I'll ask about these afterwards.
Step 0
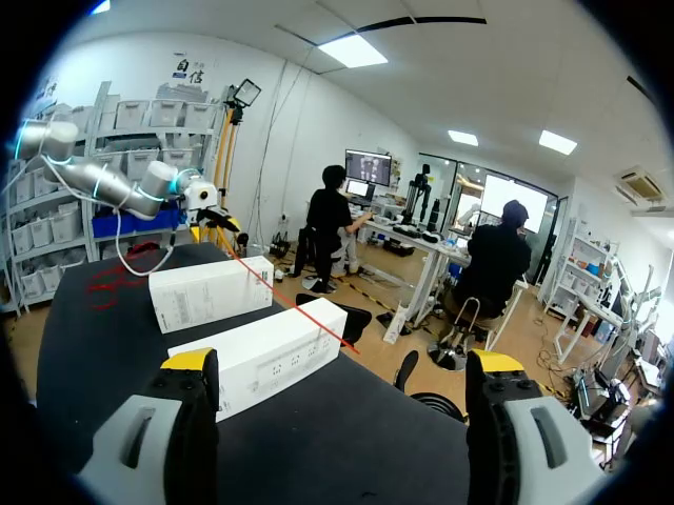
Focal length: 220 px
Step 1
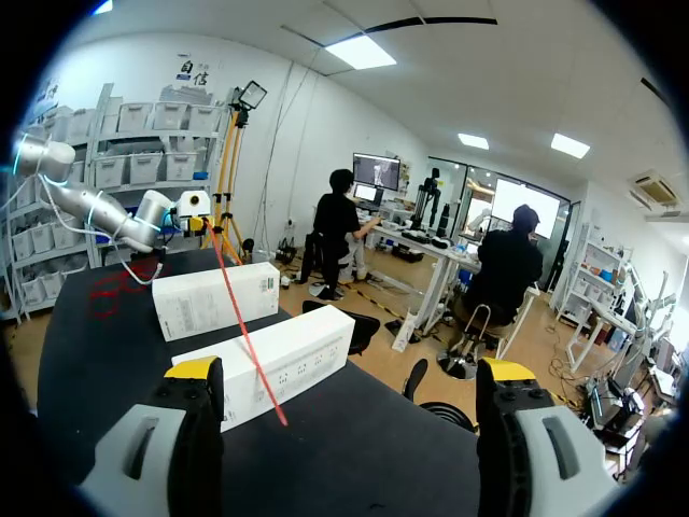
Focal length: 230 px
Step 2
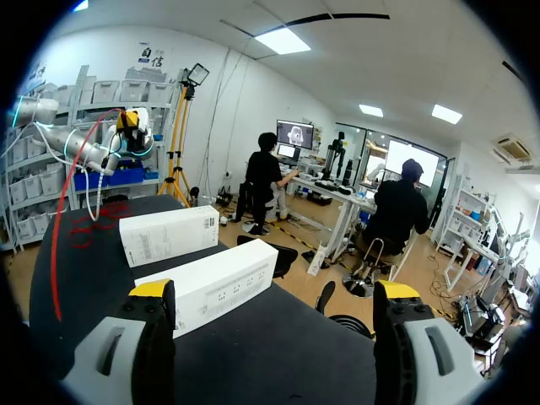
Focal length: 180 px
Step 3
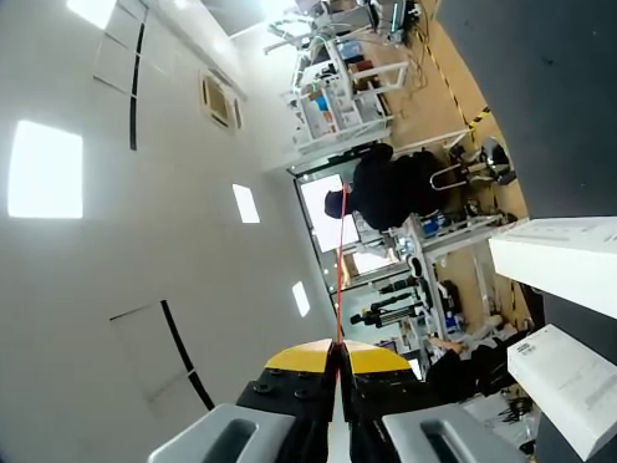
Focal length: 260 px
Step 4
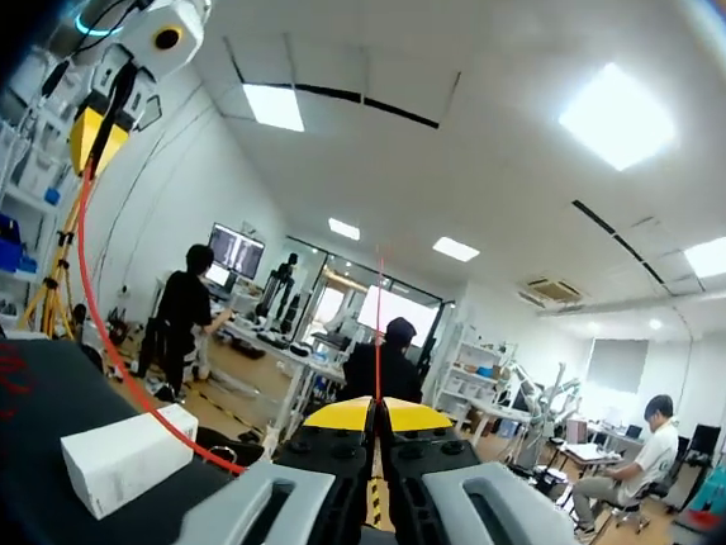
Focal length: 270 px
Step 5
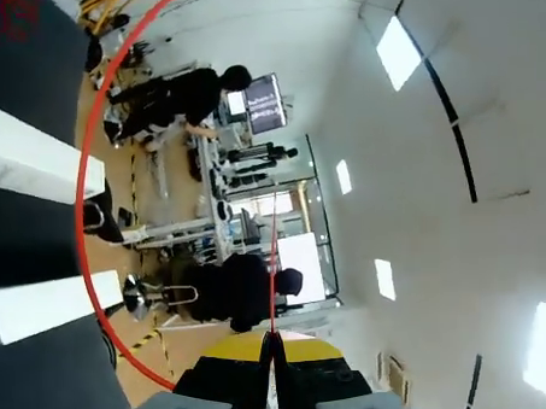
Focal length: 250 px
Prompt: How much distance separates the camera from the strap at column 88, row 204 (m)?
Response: 0.69 m

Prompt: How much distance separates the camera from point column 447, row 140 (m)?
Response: 1.66 m

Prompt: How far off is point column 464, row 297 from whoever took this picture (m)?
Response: 1.60 m

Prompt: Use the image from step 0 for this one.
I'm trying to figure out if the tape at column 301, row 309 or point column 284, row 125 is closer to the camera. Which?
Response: the tape at column 301, row 309

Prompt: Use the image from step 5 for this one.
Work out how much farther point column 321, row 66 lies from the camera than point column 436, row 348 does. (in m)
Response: 1.47 m

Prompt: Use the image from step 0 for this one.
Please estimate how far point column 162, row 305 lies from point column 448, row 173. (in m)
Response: 6.16 m

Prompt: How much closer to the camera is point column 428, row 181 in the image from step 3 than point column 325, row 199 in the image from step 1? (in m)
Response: 0.52 m

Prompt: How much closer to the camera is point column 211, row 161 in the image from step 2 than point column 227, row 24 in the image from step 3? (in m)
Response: 1.55 m

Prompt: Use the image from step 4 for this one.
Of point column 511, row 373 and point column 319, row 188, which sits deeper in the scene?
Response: point column 319, row 188

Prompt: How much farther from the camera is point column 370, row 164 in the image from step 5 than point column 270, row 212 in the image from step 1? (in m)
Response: 0.71 m

